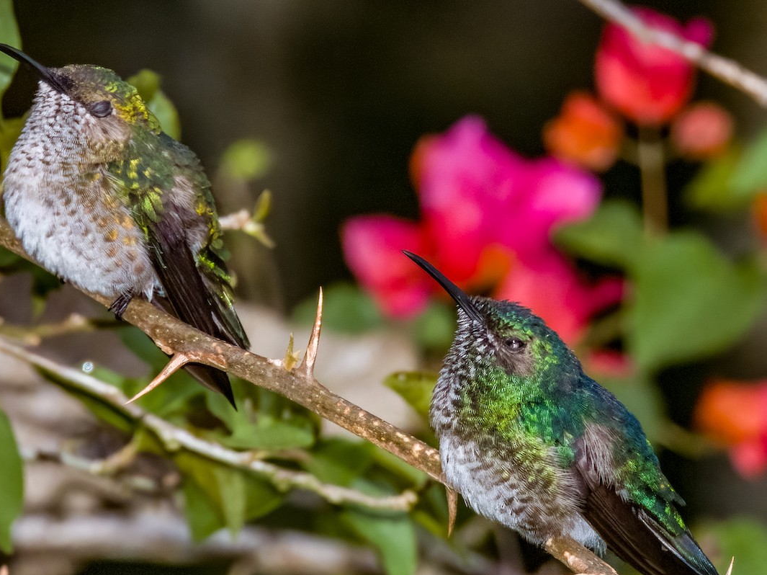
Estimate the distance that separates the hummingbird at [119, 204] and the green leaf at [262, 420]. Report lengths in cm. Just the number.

5.9

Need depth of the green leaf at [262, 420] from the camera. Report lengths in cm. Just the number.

32.9

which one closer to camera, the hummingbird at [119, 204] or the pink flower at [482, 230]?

hummingbird

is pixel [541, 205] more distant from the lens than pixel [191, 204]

yes

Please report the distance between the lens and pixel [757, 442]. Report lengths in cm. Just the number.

43.7

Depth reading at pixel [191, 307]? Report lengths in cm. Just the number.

28.8

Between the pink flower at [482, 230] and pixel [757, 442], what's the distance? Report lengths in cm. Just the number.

11.8

